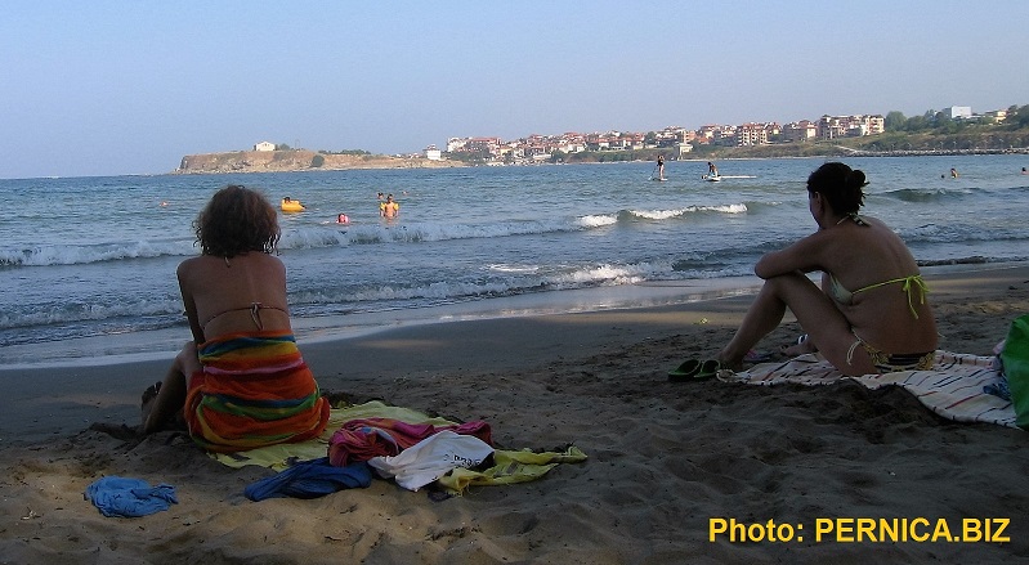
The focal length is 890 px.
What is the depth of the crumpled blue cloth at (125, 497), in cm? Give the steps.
Opposite edges: (84, 495), (177, 499)
Real size ≈ 37.1 cm
Size in the image = √((177 − 84)² + (499 − 495)²) = 93 px
Distance from the camera = focal length × real size / size in the image = 890 × 37.1 / 93 = 355.0 cm
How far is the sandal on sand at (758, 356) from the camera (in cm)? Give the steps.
Opposite edges: (745, 355), (772, 357)
Real size ≈ 18.1 cm
Size in the image = √((772 − 745)² + (357 − 355)²) = 27 px
Distance from the camera = focal length × real size / size in the image = 890 × 18.1 / 27 = 596.6 cm
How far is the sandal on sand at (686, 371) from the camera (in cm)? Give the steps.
Opposite edges: (669, 380), (701, 361)
Real size ≈ 24.0 cm
Size in the image = √((701 − 669)² + (380 − 361)²) = 37 px
Distance from the camera = focal length × real size / size in the image = 890 × 24.0 / 37 = 577.3 cm
